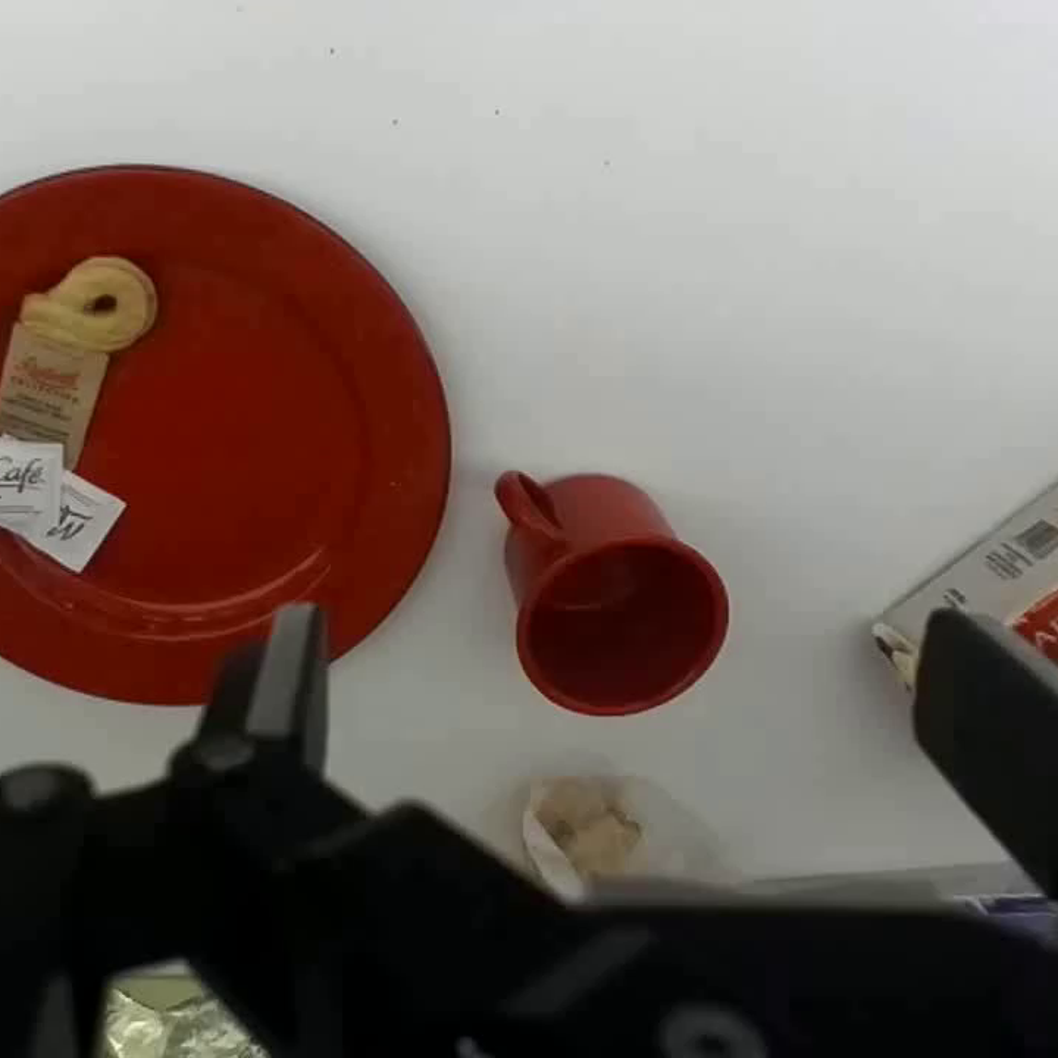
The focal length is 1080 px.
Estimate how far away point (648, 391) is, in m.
0.50
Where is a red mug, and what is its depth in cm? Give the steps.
Location: (616, 597)
Edge pixels: (601, 475), (634, 712)
Span in pixels = √((634 - 601)² + (712 - 475)²) = 239 px
Actual span ≈ 11.0 cm
Depth = focal length × actual span / span in pixels = 1080 × 11.0 / 239 = 49.7 cm
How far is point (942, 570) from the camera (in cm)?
55.2
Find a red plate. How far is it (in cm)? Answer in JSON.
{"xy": [244, 441], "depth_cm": 49.6}
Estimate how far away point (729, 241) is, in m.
0.47
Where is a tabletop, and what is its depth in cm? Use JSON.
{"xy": [736, 237], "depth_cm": 47.1}
